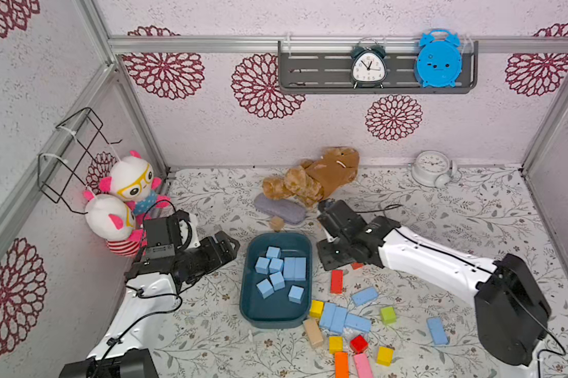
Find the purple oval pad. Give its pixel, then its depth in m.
(294, 212), 1.091 m
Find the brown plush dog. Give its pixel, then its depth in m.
(310, 182), 1.063 m
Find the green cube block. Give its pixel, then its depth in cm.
(389, 316), 90.0 cm
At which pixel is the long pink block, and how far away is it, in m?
(366, 376), 0.833 m
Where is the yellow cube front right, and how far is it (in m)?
(384, 355), 0.849 m
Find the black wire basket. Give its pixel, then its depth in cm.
(60, 171), 76.3 cm
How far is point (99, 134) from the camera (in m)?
0.87
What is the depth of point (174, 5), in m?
0.89
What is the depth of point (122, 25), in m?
0.93
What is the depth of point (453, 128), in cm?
117.5
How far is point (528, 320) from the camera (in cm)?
52.5
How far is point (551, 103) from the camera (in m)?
1.10
